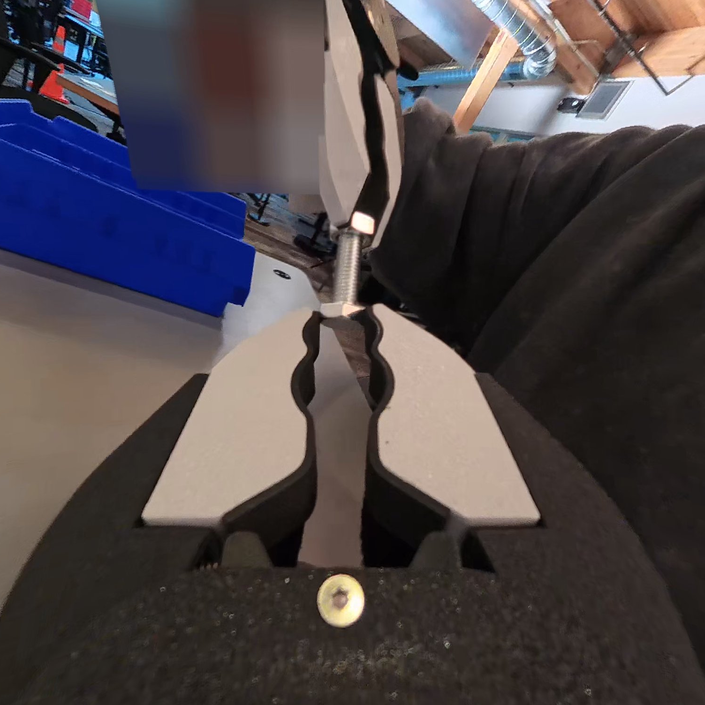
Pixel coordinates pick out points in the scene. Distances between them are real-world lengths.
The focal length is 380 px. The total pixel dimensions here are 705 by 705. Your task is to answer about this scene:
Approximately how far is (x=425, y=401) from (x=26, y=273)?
0.420 metres

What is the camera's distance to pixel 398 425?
0.264 feet

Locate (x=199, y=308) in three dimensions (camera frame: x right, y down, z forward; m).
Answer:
(-0.182, -0.053, 0.440)

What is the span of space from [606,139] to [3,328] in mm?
546

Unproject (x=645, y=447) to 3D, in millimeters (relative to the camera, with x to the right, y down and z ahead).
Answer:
(210, 67, 278)

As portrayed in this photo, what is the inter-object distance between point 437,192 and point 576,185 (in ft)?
0.433

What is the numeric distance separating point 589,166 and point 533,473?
400 millimetres

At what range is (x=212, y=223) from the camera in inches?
22.22

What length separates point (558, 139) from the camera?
1.252 ft

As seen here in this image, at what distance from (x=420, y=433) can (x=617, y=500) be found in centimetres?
28.3

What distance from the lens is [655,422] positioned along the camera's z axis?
0.278 metres

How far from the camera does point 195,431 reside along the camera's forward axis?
7.8cm

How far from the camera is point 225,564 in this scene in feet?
0.187

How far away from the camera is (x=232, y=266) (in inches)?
16.21

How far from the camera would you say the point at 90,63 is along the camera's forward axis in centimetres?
445.1

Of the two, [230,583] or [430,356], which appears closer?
[230,583]

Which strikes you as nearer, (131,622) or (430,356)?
(131,622)

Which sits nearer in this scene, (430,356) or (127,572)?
(127,572)

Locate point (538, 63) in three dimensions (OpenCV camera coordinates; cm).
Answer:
(181.8, -284.8, 362.8)

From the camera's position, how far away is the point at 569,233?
1.161ft

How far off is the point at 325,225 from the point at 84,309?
4.555 metres
